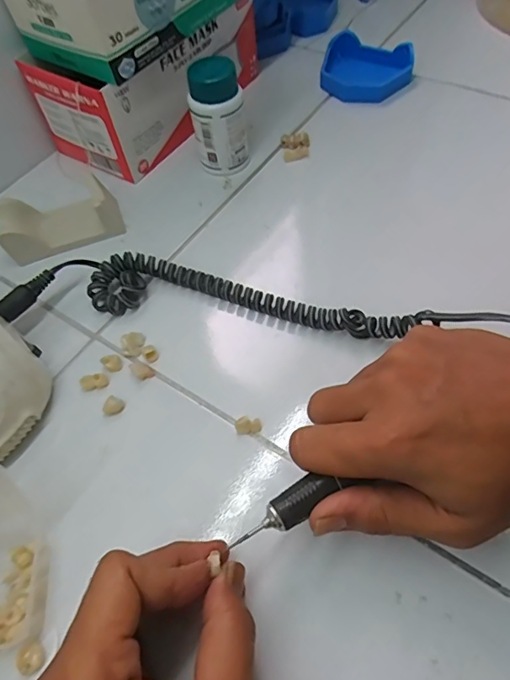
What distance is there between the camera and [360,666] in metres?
0.23

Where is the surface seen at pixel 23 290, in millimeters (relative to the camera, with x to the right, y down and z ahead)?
(-160, -34, 332)

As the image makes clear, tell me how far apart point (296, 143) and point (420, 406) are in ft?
1.02

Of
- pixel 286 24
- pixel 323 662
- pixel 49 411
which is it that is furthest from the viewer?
pixel 286 24

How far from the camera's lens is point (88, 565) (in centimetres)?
26.2

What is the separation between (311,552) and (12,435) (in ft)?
0.61

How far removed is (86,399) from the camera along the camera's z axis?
31.4 cm

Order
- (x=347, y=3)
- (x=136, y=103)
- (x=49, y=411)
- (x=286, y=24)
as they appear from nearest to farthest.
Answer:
1. (x=49, y=411)
2. (x=136, y=103)
3. (x=286, y=24)
4. (x=347, y=3)

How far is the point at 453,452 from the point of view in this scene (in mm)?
203

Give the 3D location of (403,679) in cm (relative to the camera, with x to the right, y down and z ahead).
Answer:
(6.9, 15.7, 22.2)

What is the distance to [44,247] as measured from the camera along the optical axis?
14.85 inches

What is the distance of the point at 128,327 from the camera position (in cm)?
34.7

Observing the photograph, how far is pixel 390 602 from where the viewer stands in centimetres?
24.0

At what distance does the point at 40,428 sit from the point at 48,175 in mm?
261

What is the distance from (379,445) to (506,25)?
0.53 m

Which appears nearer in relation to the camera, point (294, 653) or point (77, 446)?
point (294, 653)

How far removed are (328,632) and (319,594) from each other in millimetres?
17

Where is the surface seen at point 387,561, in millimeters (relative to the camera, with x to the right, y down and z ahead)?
(69, 115, 249)

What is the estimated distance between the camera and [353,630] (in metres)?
0.23

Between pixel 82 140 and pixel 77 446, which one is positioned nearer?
pixel 77 446

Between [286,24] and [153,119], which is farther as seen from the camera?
[286,24]

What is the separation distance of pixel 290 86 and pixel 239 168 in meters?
0.15

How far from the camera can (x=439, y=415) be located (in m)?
0.21
